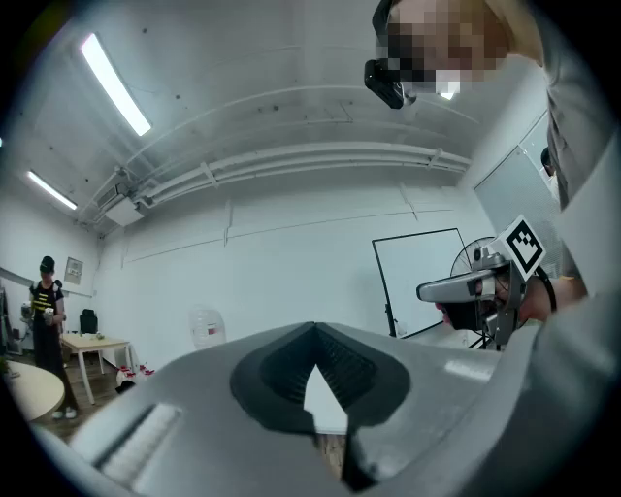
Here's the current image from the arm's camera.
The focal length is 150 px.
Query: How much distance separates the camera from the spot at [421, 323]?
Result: It's 38.9in away.
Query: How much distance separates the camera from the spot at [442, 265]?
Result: It's 45.6in away.
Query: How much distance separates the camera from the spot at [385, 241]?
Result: It's 49.5in away.
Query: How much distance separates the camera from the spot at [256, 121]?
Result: It's 55.5in away.
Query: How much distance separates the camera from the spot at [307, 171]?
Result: It's 79.0in away.
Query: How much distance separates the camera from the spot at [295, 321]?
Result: It's 52.5in away.
